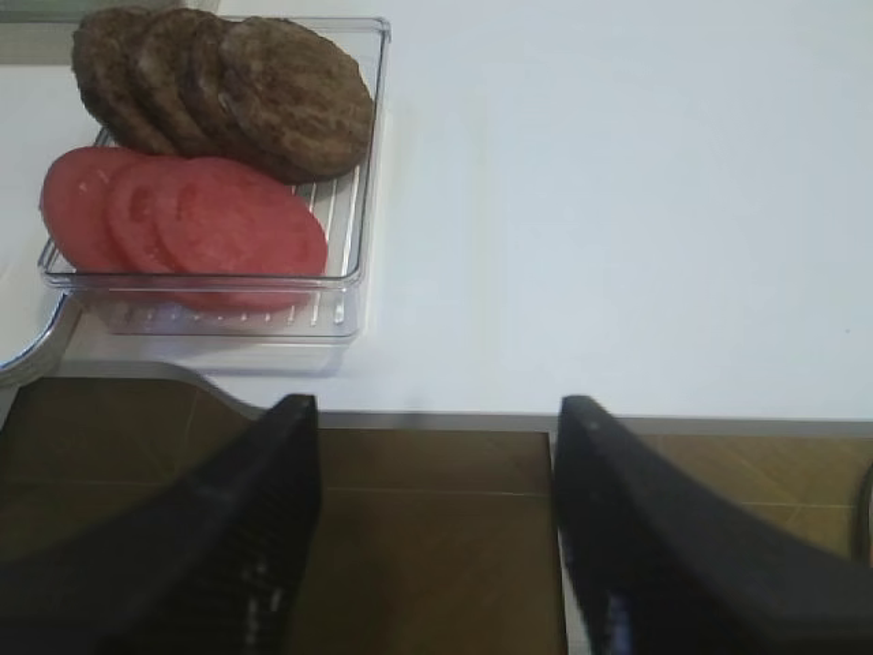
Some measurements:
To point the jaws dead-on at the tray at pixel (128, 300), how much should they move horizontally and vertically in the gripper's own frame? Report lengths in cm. It's 13.5 centimeters left and 3.7 centimeters down in the gripper's frame.
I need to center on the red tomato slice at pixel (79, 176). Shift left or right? That's left.
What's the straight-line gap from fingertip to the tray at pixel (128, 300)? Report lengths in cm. Roughly 22.0 centimeters.
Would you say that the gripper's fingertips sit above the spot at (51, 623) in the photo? Yes.
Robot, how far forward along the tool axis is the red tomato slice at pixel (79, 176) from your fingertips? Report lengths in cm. About 18.4 centimeters along the axis.
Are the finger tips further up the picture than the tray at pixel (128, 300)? No.
